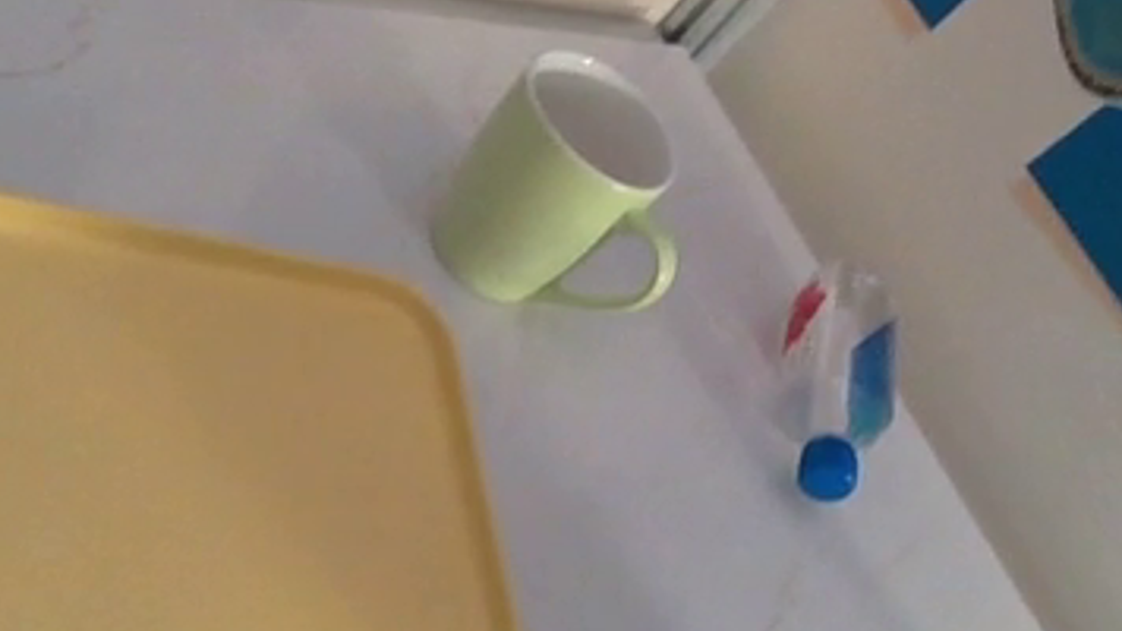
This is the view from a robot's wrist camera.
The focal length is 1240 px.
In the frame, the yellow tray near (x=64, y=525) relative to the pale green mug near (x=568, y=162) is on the left.
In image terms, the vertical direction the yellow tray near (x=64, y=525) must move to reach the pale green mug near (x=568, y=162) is up.
